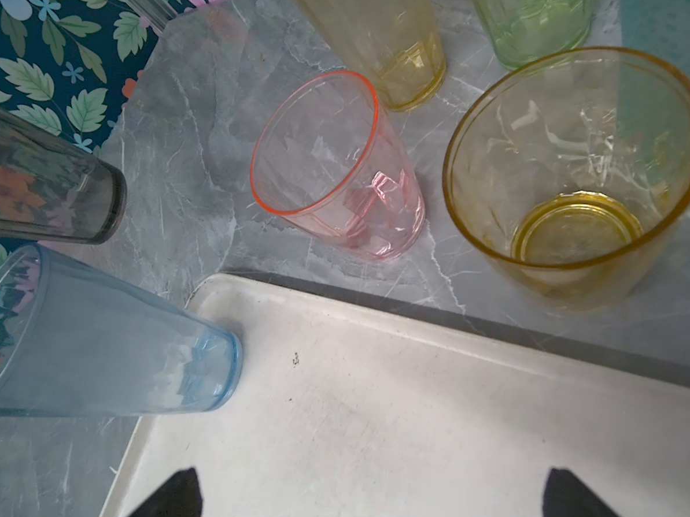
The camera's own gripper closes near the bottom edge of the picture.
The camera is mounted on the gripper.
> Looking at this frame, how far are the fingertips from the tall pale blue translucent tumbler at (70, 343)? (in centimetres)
17.8 cm.
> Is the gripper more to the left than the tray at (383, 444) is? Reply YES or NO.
YES.
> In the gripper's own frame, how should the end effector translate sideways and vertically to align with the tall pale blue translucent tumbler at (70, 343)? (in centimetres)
Left: 14.6 cm, down: 3.2 cm.
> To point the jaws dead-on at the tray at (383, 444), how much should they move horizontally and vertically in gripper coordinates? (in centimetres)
Right: 1.2 cm, down: 9.7 cm.
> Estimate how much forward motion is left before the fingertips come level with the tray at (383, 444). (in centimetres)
9.4 cm.
